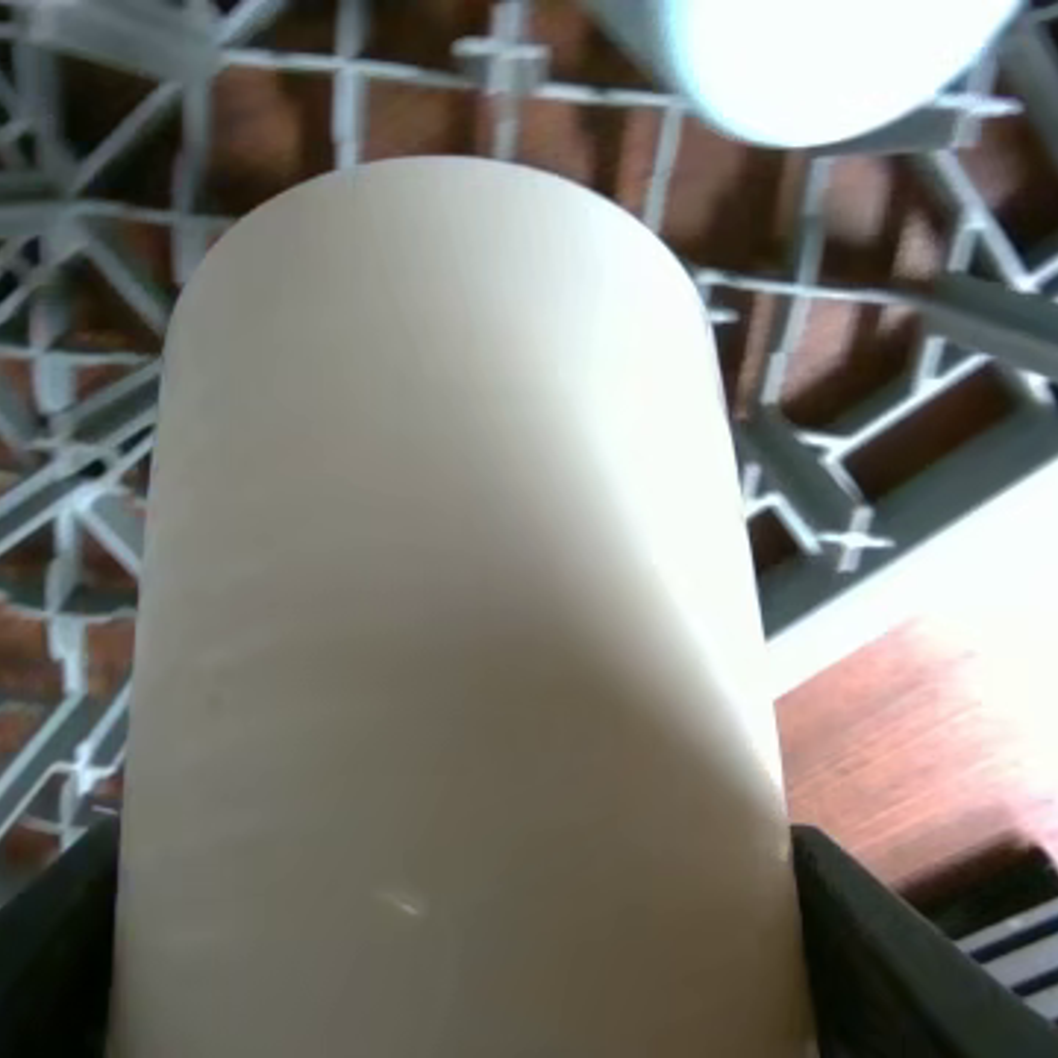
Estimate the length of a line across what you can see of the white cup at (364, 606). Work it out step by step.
Physical size ≈ 5.8 cm
Edges: (139, 606), (756, 606)
Size in pixels = 756 - 139 = 617 px
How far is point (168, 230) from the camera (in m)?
0.248
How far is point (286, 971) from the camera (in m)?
0.067
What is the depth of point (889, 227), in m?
0.239
